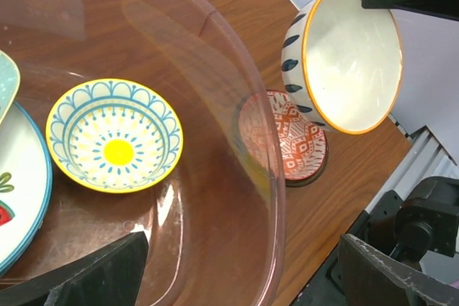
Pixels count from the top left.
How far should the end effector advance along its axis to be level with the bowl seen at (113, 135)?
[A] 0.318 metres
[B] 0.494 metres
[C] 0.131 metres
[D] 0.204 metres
[D]
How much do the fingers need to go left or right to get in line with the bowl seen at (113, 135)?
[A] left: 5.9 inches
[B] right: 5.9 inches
[A]
